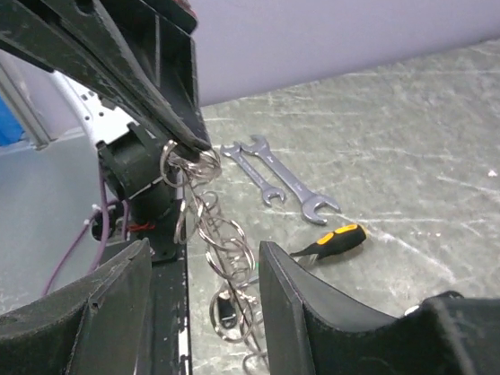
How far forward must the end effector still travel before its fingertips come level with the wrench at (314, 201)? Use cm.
28 cm
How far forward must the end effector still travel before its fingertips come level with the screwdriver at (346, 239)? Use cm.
19 cm
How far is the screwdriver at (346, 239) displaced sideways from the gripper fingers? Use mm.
159 mm to the right
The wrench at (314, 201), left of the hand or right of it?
Right
